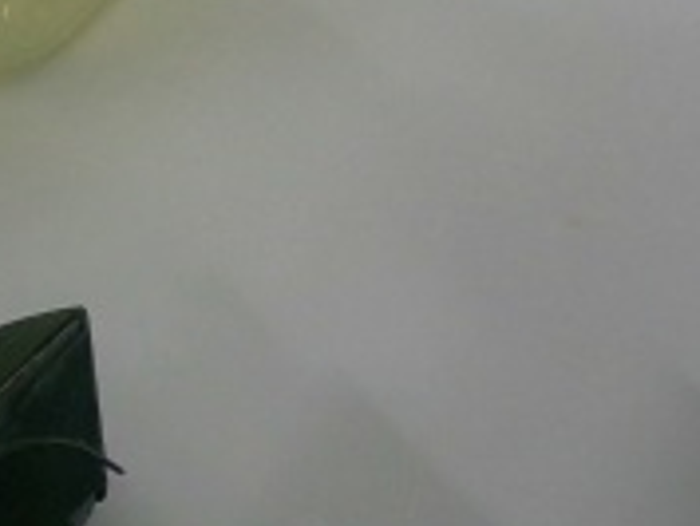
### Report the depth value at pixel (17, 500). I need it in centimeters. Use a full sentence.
From the lens, pixel (17, 500) is about 7.6 cm away.

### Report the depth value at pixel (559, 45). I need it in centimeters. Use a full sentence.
From the lens, pixel (559, 45) is about 15.3 cm away.

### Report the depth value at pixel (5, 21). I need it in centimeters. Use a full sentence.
From the lens, pixel (5, 21) is about 17.5 cm away.

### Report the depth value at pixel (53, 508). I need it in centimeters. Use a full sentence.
From the lens, pixel (53, 508) is about 8.3 cm away.

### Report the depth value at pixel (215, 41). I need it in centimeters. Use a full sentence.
From the lens, pixel (215, 41) is about 16.4 cm away.

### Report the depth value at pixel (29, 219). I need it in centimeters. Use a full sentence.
From the lens, pixel (29, 219) is about 15.0 cm away.

